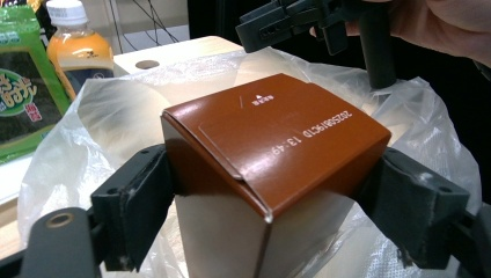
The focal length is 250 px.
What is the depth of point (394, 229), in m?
0.078
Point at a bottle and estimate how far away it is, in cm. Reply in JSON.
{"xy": [79, 50], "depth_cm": 24.6}
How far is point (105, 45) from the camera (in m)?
0.268
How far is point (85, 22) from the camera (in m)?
0.249
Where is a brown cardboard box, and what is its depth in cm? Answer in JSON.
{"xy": [275, 147], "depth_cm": 6.4}
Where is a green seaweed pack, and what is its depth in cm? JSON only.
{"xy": [35, 102], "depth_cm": 29.0}
